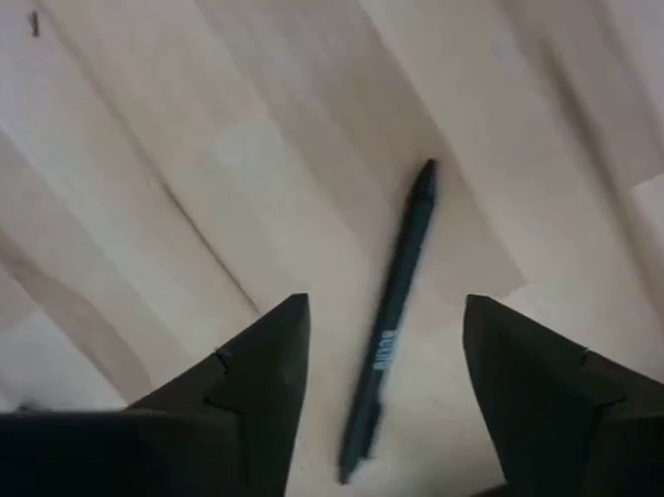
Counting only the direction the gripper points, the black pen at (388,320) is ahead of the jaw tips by 57 mm.
